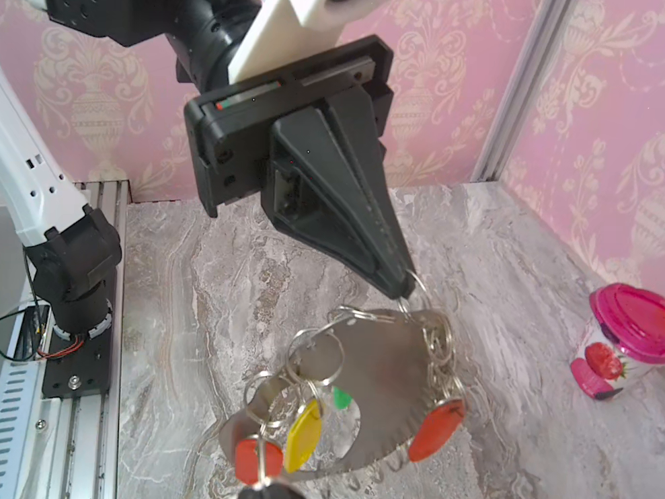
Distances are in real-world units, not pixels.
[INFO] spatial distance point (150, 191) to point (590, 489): 73cm
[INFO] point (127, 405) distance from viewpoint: 46cm
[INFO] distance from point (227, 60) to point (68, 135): 61cm
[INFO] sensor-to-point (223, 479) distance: 43cm
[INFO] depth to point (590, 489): 51cm
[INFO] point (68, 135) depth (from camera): 69cm
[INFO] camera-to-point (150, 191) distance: 79cm
